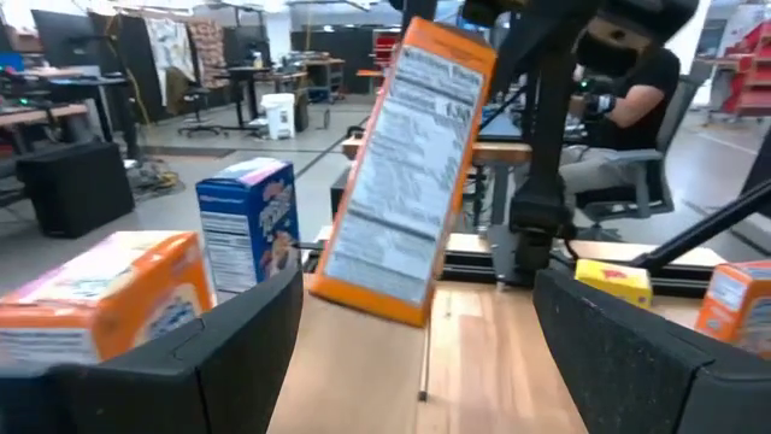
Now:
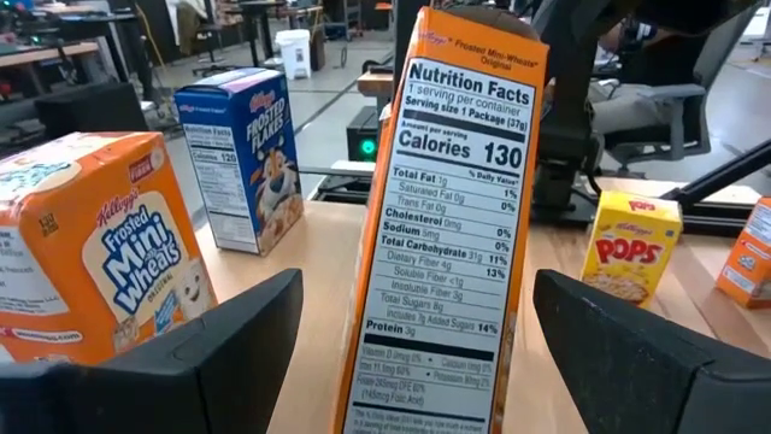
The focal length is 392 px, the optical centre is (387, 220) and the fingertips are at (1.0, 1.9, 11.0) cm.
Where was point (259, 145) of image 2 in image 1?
[269, 229]
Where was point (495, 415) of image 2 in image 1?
out of view
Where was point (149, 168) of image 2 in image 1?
[185, 262]
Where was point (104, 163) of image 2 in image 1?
[154, 264]
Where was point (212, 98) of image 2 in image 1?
[231, 190]
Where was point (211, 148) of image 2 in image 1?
[225, 233]
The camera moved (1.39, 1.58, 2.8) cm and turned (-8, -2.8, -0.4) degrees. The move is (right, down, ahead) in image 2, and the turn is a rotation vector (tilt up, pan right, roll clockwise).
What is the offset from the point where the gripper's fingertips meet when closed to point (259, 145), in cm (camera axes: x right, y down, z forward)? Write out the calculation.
Same point in image 1: (269, 229)
Lens distortion: small
With the camera's turn undone = (269, 229) rotated by (8, 2.8, 0.4) degrees = (289, 174)
Parallax in x = 289 − 259 = 30 px
Pixels from centre = 289 − 387 = -98 px
Depth = (focal length × move right − pixels from centre × move ahead) ÷ parallax = (392 × 1.39 − (-98) × 2.8) ÷ 30 = (544.88 − (-274.4)) ÷ 30 = 819.28 ÷ 30 = 27.3 cm
Right of the camera = (x − centre x) × depth ÷ focal length = (259 − 387) × 27.3 ÷ 392 = -8.9 cm
Down from the camera = (y − centre y) × depth ÷ focal length = (145 − 220) × 27.3 ÷ 392 = -5.2 cm
Offset = (right, down, depth) − fingertips = (-8.9, -5.2, 27.3) − (1.0, 1.9, 11.0) = (-9.9, -7.1, 16.3) cm
Between the fingers? no
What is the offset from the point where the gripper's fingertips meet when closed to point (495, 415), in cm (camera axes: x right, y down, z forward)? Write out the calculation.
Same point in image 1: out of view, so can't triangulate
Depth by eye ≈ 9.6 cm
Right of the camera = (x − centre x) × depth ÷ focal length = (495 − 387) × 9.6 ÷ 392 = 2.6 cm
Down from the camera = (y − centre y) × depth ÷ focal length = (415 − 220) × 9.6 ÷ 392 = 4.8 cm
Offset = (right, down, depth) − fingertips = (2.6, 4.8, 9.6) − (1.0, 1.9, 11.0) = (1.6, 2.9, -1.4) cm
Between the fingers? no
